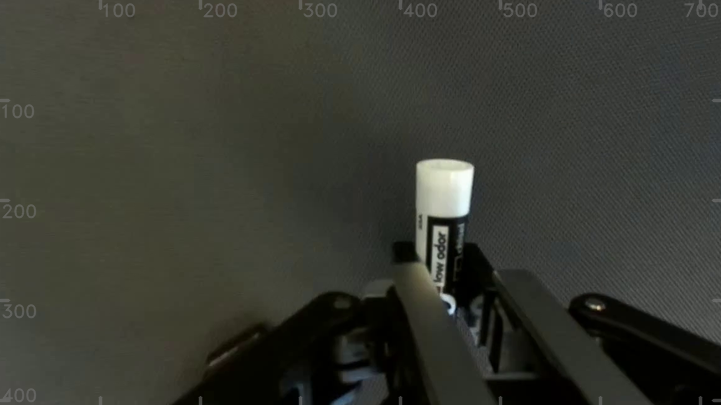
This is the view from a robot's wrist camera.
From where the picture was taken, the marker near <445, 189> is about 0.14 metres away.
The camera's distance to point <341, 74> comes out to 0.18 metres.
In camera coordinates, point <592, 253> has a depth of 0.20 metres.
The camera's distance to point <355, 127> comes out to 0.18 metres.
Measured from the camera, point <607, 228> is 0.20 metres away.
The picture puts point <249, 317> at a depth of 0.18 metres.
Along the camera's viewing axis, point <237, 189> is 0.18 metres out.
